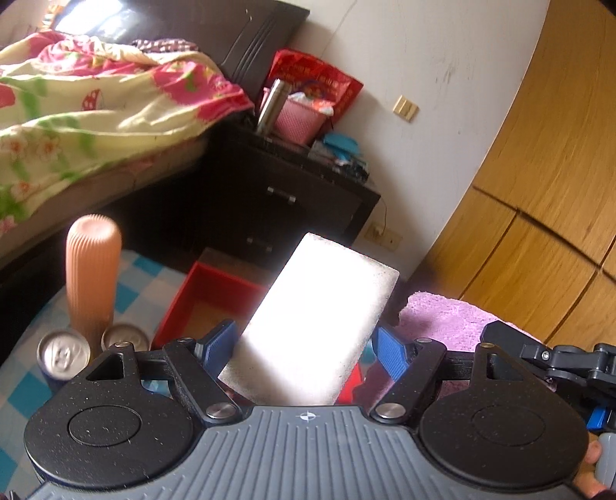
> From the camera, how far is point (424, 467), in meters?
0.04 meters.
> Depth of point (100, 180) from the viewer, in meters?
0.37 meters.
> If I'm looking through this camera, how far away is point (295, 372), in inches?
5 inches.
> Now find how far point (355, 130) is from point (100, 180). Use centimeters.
100 centimeters.
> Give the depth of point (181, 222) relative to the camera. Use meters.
0.89 meters.
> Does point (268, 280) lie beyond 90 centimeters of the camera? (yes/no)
No.
